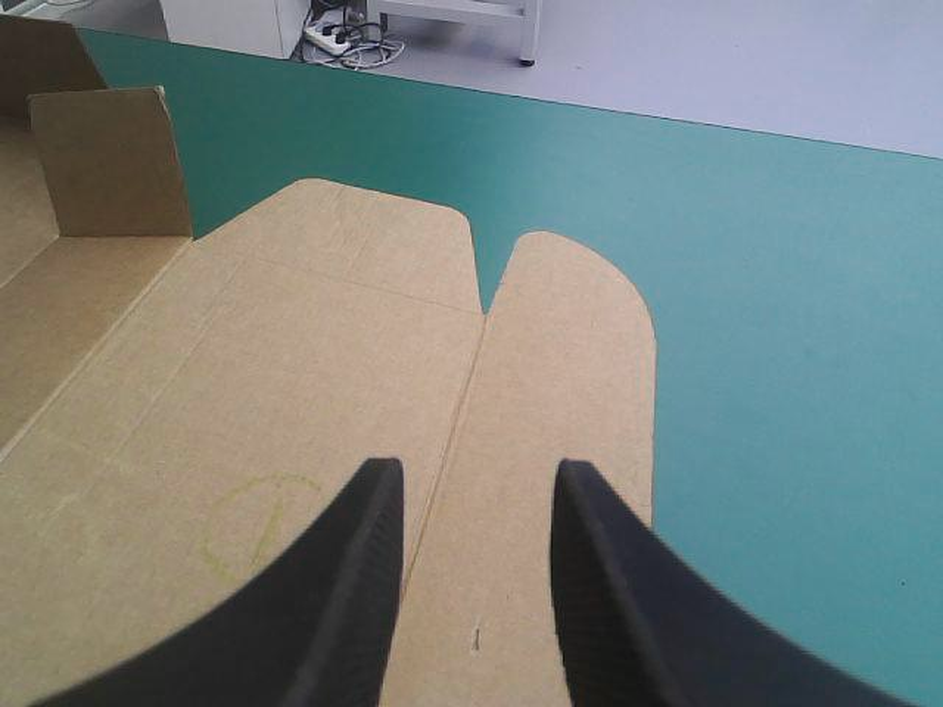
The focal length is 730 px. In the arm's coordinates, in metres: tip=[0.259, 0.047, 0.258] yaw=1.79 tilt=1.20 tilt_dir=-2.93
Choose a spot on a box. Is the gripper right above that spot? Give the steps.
Box: at (267, 399)
Where the gripper would land: below the picture
Error right in the picture ≈ -0.086 m
Error up in the picture ≈ 0.142 m
Picture right, in the arm's axes = (cos(yaw), sin(yaw)) = (cos(1.79), sin(1.79)) = (-0.217, 0.976)
Picture up, in the arm's axes = (-sin(yaw), cos(yaw)) = (-0.976, -0.217)
Move = error right × picture right + error up × picture up = -0.086 × (-0.217, 0.976) + 0.142 × (-0.976, -0.217) = (-0.120, -0.115) m
Goal = tip + move = (0.259, 0.047) + (-0.120, -0.115) = (0.139, -0.068) m
Distance to move = √((-0.120)² + (-0.115)²) = 0.166 m
Lined up (within 0.02 m)? 0.166 ≥ 0.02, so no
